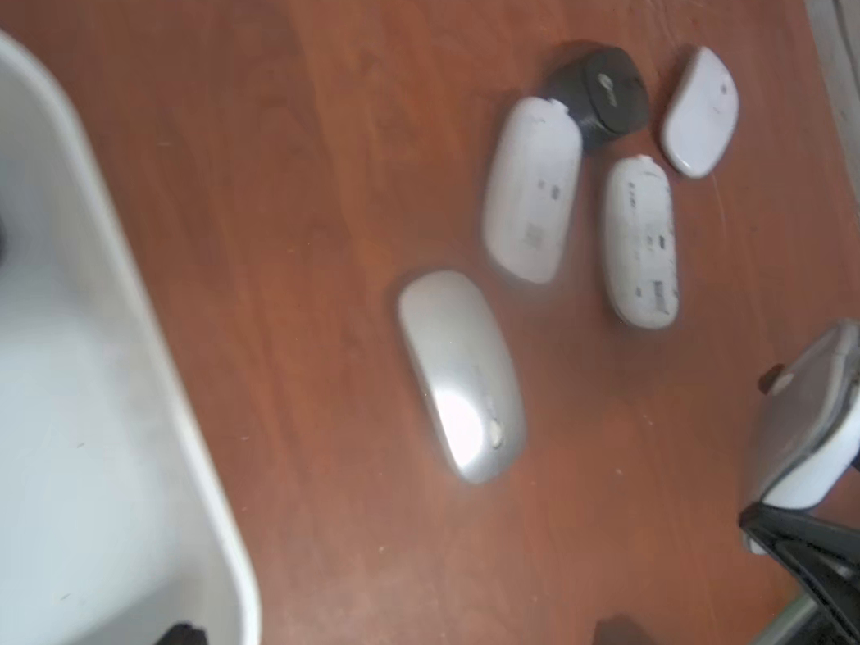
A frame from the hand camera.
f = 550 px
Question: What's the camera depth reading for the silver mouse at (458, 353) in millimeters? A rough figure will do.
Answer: 296

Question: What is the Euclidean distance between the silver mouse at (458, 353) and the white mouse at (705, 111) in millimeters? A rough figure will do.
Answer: 302

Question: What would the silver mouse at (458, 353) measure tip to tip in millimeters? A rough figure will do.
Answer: 110

